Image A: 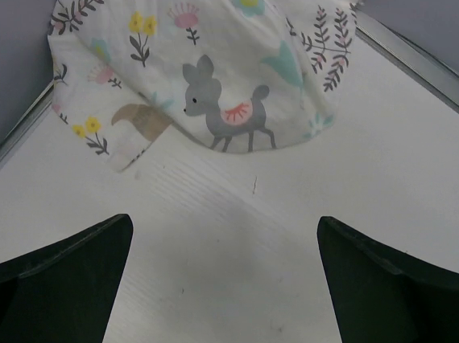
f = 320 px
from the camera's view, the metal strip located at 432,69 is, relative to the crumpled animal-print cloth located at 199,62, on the right.
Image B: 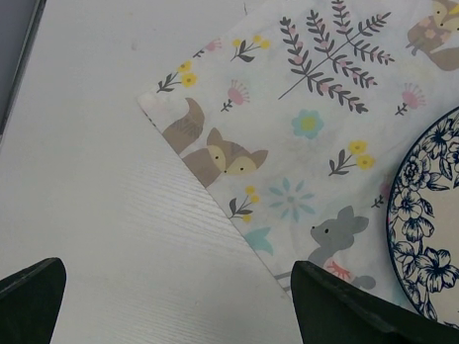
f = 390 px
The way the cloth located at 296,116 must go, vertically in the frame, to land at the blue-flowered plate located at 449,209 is down.
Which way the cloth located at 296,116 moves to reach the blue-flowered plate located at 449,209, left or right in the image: right.
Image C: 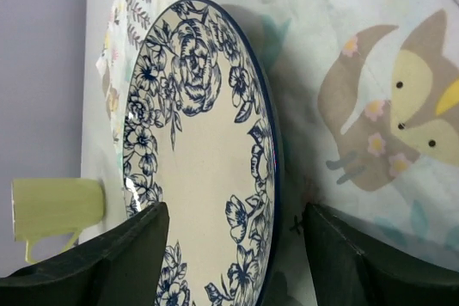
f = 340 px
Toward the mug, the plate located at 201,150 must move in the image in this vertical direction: down.
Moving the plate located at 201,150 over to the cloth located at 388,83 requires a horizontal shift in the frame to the right.
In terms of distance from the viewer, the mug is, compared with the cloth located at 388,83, farther.
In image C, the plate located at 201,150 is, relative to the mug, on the right.
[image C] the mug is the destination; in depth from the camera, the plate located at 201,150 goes farther
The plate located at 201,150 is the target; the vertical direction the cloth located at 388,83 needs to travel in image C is down.
